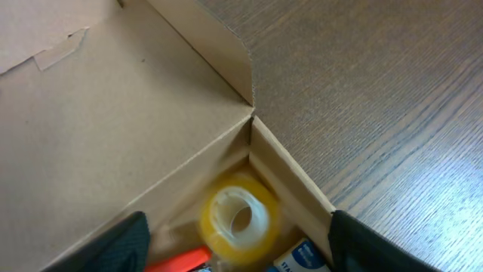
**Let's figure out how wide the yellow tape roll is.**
~6.0 centimetres

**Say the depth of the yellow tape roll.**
~18.6 centimetres

